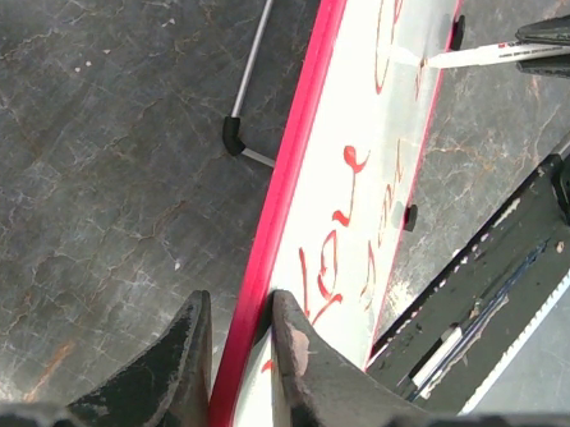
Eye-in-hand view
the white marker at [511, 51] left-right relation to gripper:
right
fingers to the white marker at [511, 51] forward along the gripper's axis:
179 millimeters
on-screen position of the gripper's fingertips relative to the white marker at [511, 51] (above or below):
below
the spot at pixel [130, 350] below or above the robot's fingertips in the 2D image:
below
